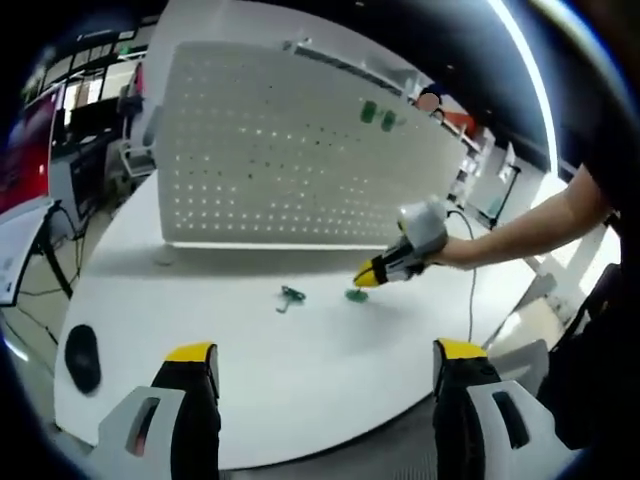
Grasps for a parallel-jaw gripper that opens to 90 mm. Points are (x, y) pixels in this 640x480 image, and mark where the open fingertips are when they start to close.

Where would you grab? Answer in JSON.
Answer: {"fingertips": [[269, 285], [317, 305]]}

